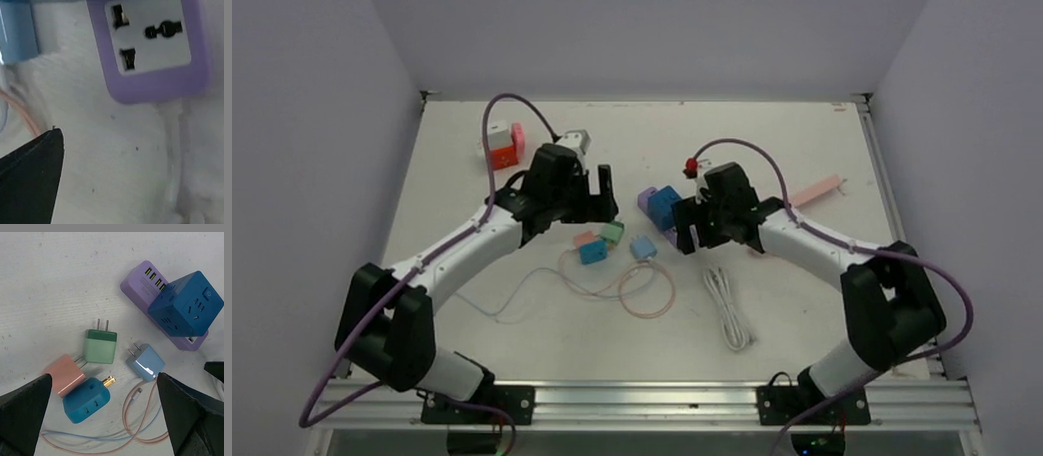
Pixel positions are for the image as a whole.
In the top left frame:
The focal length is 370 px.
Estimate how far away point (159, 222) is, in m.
0.216
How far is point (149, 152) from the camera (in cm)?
20.8
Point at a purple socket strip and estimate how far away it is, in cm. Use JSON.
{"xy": [152, 47], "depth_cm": 16.2}
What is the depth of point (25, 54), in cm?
18.6
